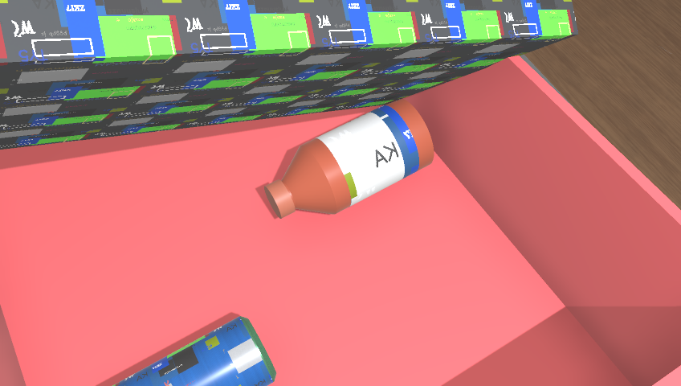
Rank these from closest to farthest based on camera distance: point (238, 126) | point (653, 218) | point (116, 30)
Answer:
point (116, 30) < point (653, 218) < point (238, 126)

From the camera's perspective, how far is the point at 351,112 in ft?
2.00

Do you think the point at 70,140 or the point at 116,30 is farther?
the point at 70,140

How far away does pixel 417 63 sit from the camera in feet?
1.21

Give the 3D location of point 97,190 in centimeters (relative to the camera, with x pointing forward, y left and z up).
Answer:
(56.9, 21.8, 0.3)

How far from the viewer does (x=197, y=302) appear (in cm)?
50.8

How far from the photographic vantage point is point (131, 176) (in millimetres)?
576

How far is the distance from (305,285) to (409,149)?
0.14 metres

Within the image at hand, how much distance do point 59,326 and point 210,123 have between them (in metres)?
0.21

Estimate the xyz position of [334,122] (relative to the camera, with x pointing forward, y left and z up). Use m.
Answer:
(0.604, 0.006, 0.067)

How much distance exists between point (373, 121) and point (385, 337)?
0.17 m

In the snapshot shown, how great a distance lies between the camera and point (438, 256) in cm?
52.4

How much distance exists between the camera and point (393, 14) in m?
0.30

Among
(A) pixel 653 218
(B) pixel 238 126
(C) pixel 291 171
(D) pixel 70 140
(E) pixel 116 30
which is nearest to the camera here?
(E) pixel 116 30

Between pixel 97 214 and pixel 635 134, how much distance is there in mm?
1289

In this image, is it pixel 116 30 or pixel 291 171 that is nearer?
pixel 116 30

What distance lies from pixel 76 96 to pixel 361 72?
0.514 feet

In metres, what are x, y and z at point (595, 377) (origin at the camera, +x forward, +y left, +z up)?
(0.468, -0.189, -0.136)

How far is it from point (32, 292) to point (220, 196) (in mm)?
171

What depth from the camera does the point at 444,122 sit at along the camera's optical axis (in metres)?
0.54

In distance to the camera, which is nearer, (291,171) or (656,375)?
(656,375)

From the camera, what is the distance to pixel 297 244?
53.4 centimetres

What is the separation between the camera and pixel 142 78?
0.27m
